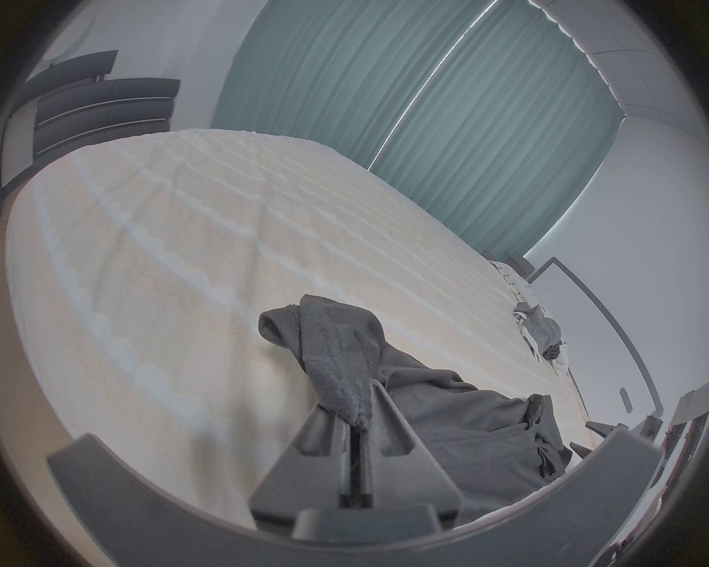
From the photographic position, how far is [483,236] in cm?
154.4

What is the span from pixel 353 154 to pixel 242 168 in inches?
54.38

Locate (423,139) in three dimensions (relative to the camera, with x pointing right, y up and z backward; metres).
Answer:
(0.531, 1.093, -1.197)

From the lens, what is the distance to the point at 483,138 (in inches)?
42.05

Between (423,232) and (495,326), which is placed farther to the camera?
(423,232)

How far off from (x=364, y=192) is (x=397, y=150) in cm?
105.2

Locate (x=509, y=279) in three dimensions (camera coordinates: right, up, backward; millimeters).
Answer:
(1111, 26, -1137)

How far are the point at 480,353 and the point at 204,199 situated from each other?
46.7 cm

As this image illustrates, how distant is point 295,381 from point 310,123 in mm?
1804

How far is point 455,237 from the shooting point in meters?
1.114

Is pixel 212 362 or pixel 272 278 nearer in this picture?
pixel 212 362

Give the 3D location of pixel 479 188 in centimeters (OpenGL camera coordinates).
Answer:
(104.1, 78.2, -130.8)

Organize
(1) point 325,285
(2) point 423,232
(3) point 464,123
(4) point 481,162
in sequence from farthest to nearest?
1. (4) point 481,162
2. (3) point 464,123
3. (2) point 423,232
4. (1) point 325,285

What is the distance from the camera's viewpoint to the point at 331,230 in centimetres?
28.4

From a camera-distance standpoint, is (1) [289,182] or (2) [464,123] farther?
(2) [464,123]

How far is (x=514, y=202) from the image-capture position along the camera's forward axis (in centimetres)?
128.3

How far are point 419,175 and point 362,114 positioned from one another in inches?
25.75

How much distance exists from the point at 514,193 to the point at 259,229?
1.943m

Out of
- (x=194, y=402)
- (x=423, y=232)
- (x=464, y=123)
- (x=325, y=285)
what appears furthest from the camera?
(x=464, y=123)

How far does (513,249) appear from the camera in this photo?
1.536 m

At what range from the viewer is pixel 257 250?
17.9cm

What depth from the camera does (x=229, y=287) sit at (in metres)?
0.137

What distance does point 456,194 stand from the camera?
138.3 cm
